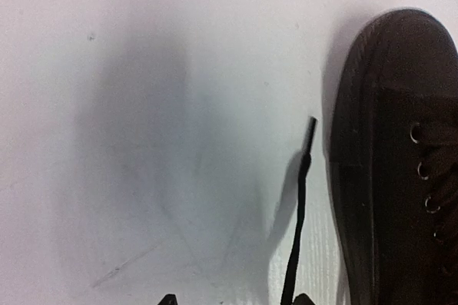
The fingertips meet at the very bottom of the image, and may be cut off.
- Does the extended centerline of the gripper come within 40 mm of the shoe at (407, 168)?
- No
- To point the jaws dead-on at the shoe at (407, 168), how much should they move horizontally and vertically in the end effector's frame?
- Shift 72 mm to the right and 47 mm up.
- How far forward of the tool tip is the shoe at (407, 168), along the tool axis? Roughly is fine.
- The shoe at (407, 168) is 26 mm ahead.
